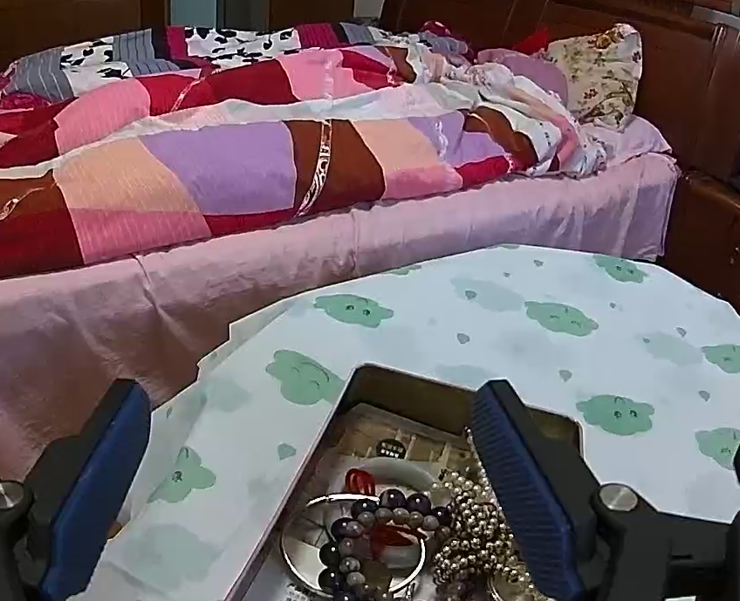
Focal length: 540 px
Point <612, 49> is at a depth of 152 cm.
The distance from the camera to point <733, 90> is 129 cm.
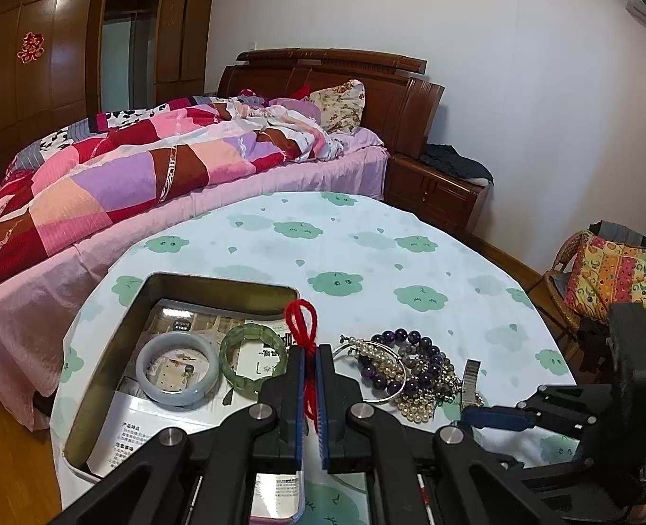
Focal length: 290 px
Point <74, 280> is at a depth of 53 cm.
The distance from the camera to point <384, 325> is 30 cm.
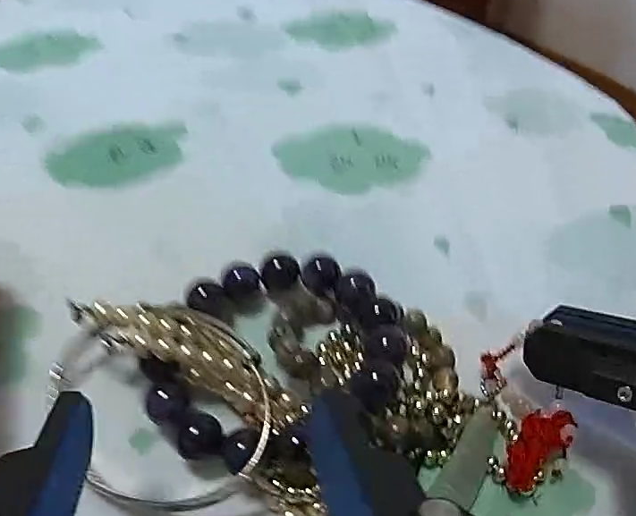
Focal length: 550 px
Point <385, 313> is at a depth of 17 cm.
The distance from the camera to point <569, 486> is 15 cm.
